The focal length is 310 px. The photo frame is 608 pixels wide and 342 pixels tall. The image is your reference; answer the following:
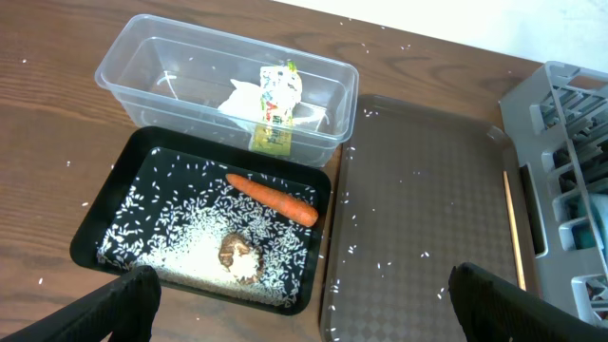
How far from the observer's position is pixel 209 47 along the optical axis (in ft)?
1.458

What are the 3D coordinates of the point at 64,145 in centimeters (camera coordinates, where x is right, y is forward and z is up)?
(-33.1, 41.7, 3.5)

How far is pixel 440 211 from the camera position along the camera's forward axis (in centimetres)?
46.2

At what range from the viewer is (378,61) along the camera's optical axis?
0.589 metres

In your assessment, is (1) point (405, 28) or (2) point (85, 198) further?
(1) point (405, 28)

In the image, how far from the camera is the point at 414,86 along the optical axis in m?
0.574

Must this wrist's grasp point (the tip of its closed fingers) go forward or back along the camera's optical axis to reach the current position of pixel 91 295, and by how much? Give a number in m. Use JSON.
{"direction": "back", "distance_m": 0.025}

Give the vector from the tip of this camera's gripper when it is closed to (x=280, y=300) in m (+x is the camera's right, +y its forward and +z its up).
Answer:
(-0.030, 0.279, -0.123)

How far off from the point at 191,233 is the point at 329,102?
28.1cm

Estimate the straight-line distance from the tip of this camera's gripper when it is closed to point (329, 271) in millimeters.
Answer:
319

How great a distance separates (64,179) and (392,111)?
49.8 centimetres

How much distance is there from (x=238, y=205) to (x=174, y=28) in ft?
0.857

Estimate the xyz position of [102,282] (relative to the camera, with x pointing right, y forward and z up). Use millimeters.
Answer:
(-237, 354, -129)

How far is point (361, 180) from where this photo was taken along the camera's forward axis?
1.526 feet

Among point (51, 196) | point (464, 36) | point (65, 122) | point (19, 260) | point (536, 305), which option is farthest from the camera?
point (464, 36)

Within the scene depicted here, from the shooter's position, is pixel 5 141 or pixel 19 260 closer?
pixel 19 260

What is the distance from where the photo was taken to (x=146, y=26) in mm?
423

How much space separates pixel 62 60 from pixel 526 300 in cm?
62.6

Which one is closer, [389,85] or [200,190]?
[200,190]

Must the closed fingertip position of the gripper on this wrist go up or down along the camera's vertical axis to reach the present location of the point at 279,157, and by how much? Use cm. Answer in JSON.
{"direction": "up", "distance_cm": 5.4}

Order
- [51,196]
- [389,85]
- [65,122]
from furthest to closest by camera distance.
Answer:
[389,85] → [65,122] → [51,196]

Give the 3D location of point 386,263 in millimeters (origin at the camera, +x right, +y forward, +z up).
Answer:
(107, 415, -124)

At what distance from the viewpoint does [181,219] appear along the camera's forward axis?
1.302ft

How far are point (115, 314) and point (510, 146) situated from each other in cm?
61.0

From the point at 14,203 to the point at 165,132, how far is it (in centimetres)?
19.8

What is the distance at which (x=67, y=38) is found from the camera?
0.496 metres

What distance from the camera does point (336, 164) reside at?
1.547ft
